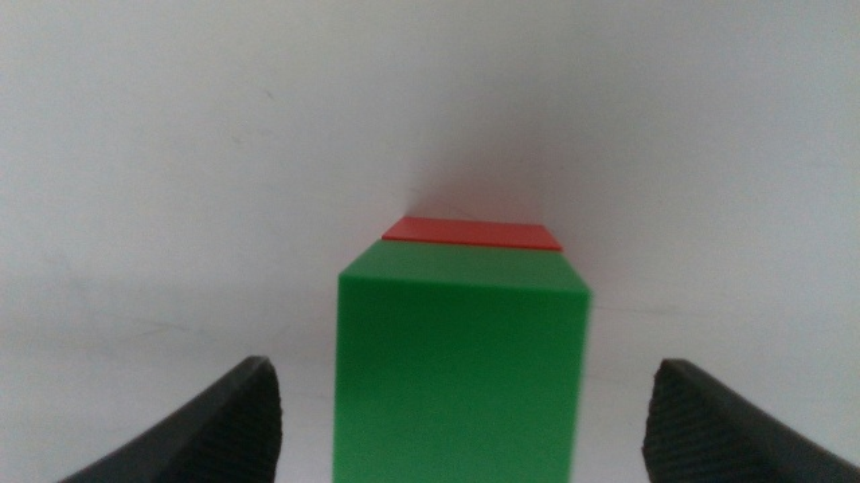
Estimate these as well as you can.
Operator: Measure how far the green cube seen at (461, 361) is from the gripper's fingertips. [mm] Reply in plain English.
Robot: Measured at the fingertips, my distance to the green cube seen at (461, 361) is 9 millimeters.
